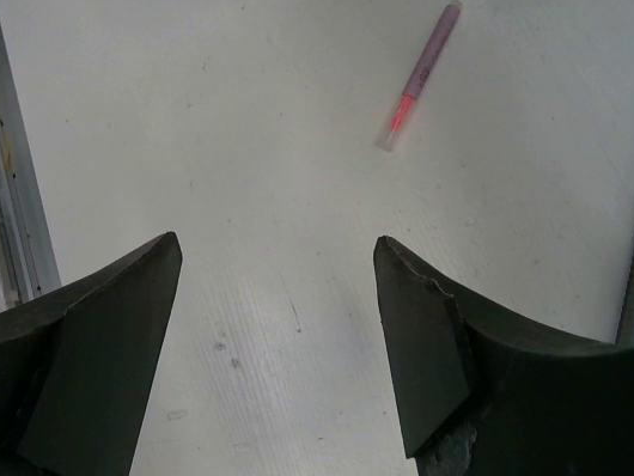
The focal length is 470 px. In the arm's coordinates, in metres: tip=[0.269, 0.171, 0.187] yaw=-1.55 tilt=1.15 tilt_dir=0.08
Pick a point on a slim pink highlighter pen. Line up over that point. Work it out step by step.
Slim pink highlighter pen: pixel (418, 92)
Going straight down, the gripper lands at: (319, 285)
Gap right in the image ≈ 0.072 m
Gap up in the image ≈ 0.134 m
Image right, in the arm's axes = (cos(yaw), sin(yaw)) = (cos(-1.55), sin(-1.55)) = (0.021, -1.000)
Image up, in the arm's axes = (-sin(yaw), cos(yaw)) = (1.000, 0.021)
Move = gap right × image right + gap up × image up = 0.072 × (0.021, -1.000) + 0.134 × (1.000, 0.021) = (0.136, -0.069) m
Goal = tip + move = (0.269, 0.171) + (0.136, -0.069) = (0.405, 0.102) m
Distance to move = √(0.136² + (-0.069)²) = 0.153 m
Lined up already (within 0.02 m)? 0.153 ≥ 0.02, so no
